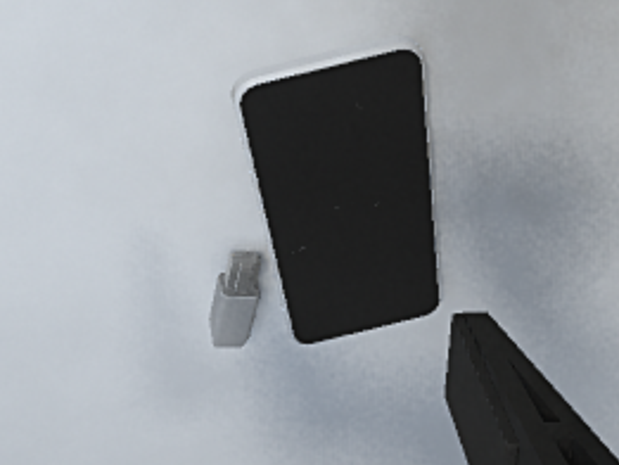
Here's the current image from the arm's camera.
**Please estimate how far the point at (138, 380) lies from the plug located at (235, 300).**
7.5 centimeters

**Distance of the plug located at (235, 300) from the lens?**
33.9 centimeters

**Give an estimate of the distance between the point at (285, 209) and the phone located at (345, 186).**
2.4 centimeters

